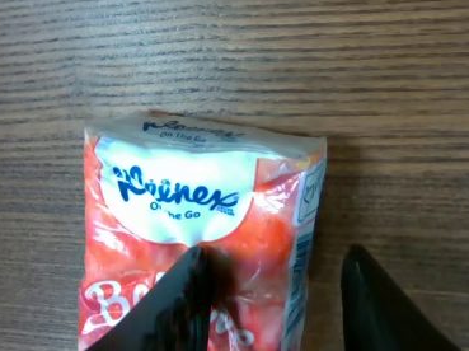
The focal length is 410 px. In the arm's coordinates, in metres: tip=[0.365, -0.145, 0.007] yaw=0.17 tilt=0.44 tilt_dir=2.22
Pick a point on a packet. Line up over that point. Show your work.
Packet: at (197, 181)
Going straight down, the gripper lands at: (275, 269)
Error right in the image ≈ -0.016 m
Error up in the image ≈ 0.021 m
Image right, in the arm's axes = (cos(yaw), sin(yaw)) = (cos(0.17), sin(0.17)) = (0.986, 0.169)
Image up, in the arm's axes = (-sin(yaw), cos(yaw)) = (-0.169, 0.986)
Move = error right × image right + error up × image up = -0.016 × (0.986, 0.169) + 0.021 × (-0.169, 0.986) = (-0.019, 0.018) m
Target = tip + move = (0.365, -0.145) + (-0.019, 0.018) = (0.346, -0.127) m
Distance to move = √((-0.019)² + 0.018²) = 0.026 m
Lined up before the move (within 0.02 m)? 0.026 ≥ 0.02, so no
